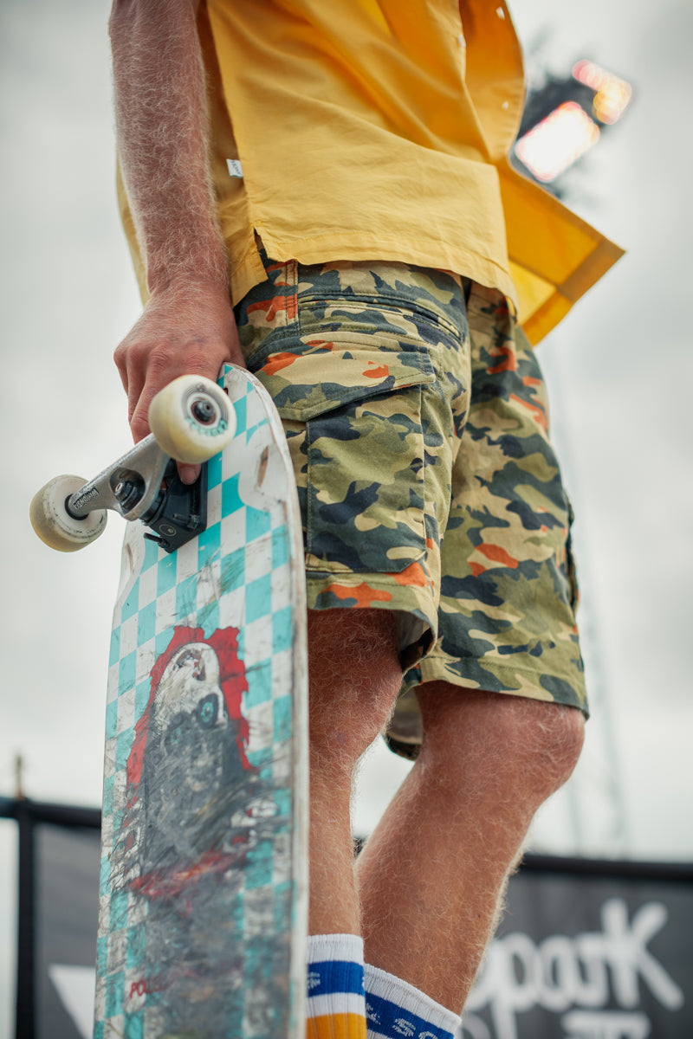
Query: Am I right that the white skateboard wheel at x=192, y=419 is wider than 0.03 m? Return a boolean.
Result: True
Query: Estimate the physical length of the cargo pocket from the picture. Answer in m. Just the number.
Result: 0.181
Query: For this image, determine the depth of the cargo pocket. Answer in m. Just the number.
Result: 0.808
